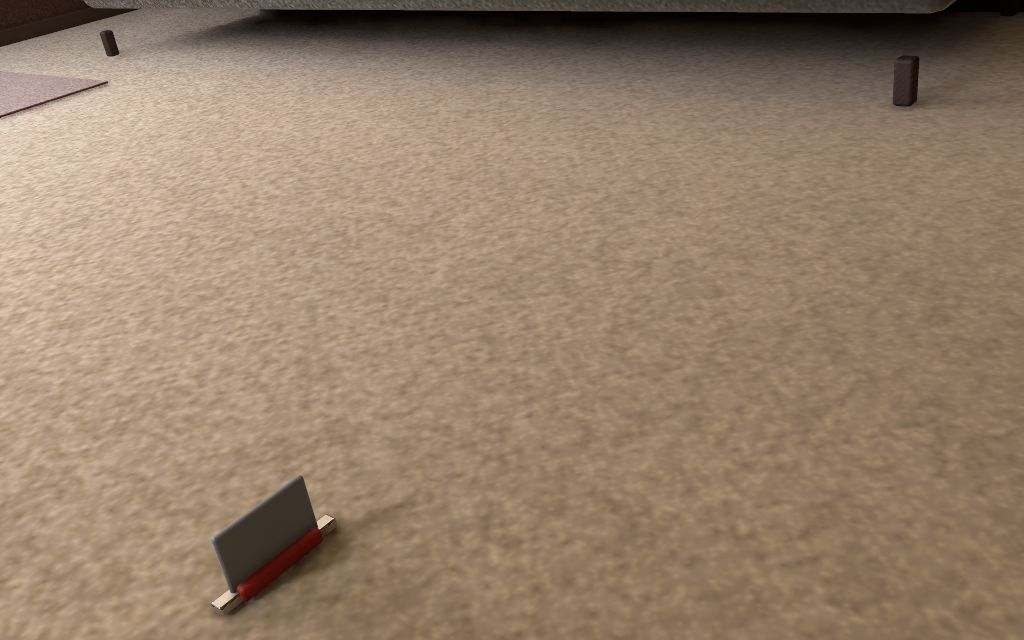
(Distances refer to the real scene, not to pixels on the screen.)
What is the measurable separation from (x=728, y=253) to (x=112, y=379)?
1159 mm

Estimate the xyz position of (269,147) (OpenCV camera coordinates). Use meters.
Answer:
(-0.733, -0.522, 2.916)

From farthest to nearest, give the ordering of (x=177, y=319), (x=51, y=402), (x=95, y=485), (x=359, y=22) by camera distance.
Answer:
1. (x=359, y=22)
2. (x=177, y=319)
3. (x=51, y=402)
4. (x=95, y=485)

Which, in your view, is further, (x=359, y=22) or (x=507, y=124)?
(x=359, y=22)

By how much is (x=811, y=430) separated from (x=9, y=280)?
184.2 cm

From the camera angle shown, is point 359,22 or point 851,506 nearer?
point 851,506

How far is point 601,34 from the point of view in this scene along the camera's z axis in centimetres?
363.9

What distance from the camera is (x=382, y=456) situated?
4.610 ft

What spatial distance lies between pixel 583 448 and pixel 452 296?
57.6 centimetres

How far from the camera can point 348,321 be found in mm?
1807

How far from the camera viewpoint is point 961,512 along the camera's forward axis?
3.735 feet

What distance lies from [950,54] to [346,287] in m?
1.935

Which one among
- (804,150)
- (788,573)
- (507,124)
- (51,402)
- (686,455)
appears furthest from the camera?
(507,124)

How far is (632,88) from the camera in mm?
2931

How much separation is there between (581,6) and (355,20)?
2059 mm

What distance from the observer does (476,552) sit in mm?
1195

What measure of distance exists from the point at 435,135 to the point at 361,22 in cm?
205.9

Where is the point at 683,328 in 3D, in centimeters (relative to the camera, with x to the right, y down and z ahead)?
(28.6, 1.4, 161.0)

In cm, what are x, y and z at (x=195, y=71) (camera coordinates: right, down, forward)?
(-134.5, -105.6, 409.9)

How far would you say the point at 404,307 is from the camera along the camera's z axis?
182.6cm

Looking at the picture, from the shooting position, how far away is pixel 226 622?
45.20 inches

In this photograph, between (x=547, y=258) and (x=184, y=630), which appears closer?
(x=184, y=630)

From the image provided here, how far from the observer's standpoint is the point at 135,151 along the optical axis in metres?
3.091
